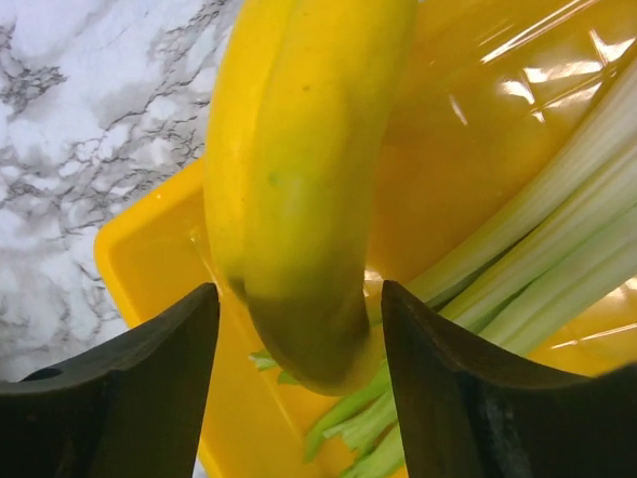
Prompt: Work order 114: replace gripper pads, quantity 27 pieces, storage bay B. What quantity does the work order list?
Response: The work order lists 27 pieces.

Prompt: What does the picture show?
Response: A gripper with two dark fingers is at a smooth yellow banana-like object above a yellow tray holding pale green stalks.

Prompt: Can you tell if the spot at pixel column 304, row 135 is more than 19 centimeters away from the camera? Return JSON.
Response: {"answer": false}

Prompt: Between the point at column 472, row 97 and the point at column 260, row 423, which is nearer the lens? Return JSON.
Response: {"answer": "point at column 472, row 97"}

Prompt: How far does the point at column 623, row 20 lie from the point of view of this shot? [centimeters] Return JSON.
Response: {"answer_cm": 15.7}

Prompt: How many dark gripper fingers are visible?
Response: Two gripper fingers

Prompt: From this vantage point, how far off is the point at column 20, row 102? [centimeters] Return JSON.
Response: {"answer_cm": 30.1}

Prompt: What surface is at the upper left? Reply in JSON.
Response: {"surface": "white and grey marble-patterned surface"}

